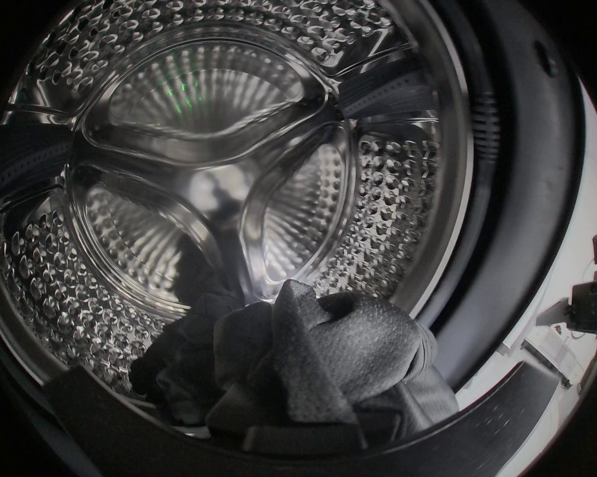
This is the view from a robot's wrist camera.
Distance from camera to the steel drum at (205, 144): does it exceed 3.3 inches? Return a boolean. True
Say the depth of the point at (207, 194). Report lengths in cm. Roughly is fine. 19 centimeters.
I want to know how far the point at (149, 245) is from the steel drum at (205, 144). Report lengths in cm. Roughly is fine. 19 centimeters.
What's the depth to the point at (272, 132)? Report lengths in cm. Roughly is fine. 20 centimeters.
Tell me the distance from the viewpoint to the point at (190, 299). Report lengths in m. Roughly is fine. 0.27 meters.
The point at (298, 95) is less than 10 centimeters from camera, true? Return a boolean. False
